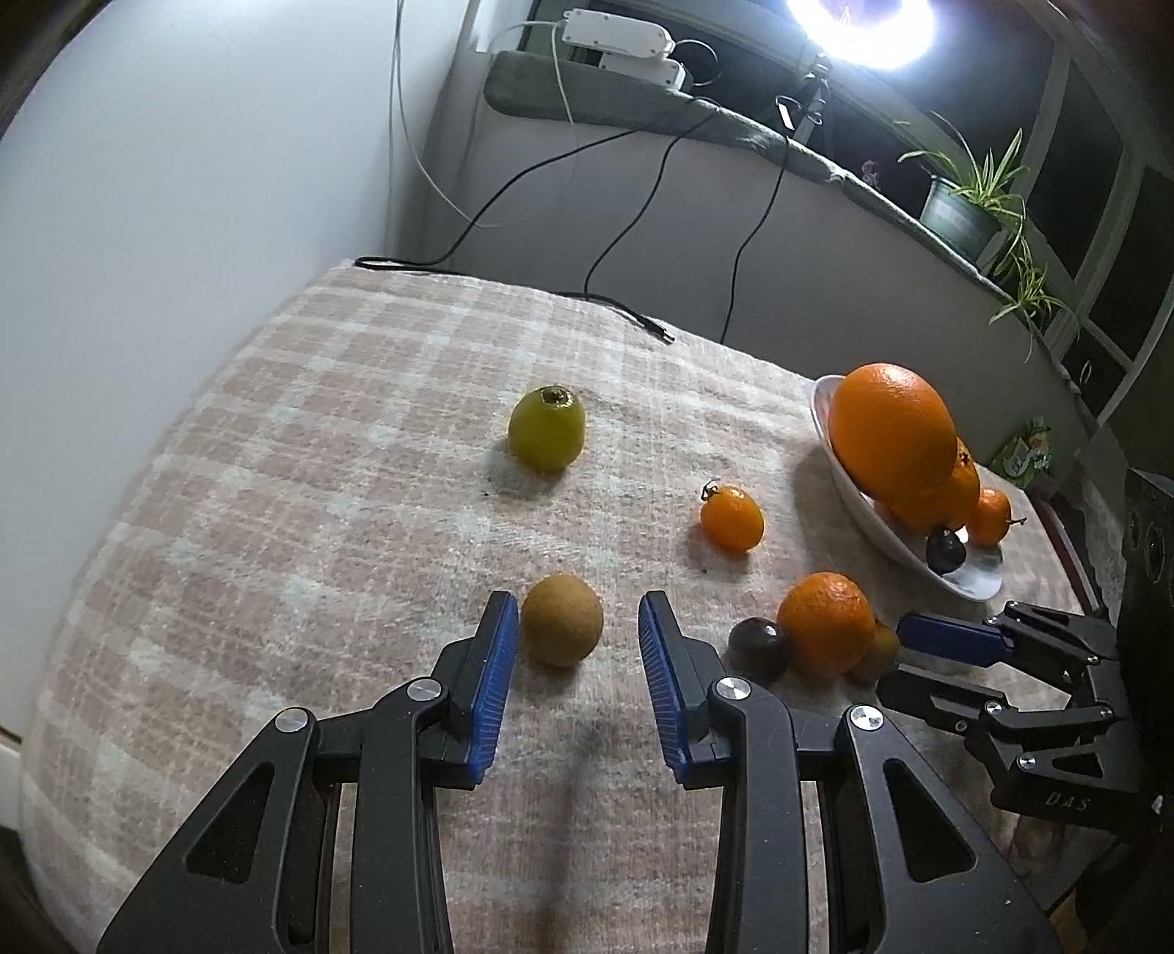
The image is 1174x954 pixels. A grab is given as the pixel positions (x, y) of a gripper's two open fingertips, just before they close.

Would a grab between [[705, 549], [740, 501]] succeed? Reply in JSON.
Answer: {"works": true}

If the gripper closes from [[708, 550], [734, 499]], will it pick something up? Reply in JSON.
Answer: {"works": true}

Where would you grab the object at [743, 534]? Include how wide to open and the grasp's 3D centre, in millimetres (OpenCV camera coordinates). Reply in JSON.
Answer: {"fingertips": [[680, 490], [770, 553]], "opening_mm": 49, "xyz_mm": [63, 15, 188]}

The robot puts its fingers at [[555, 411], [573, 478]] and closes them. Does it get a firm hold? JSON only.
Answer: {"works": true}

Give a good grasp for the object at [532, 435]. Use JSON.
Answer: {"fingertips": [[475, 447], [608, 440]]}

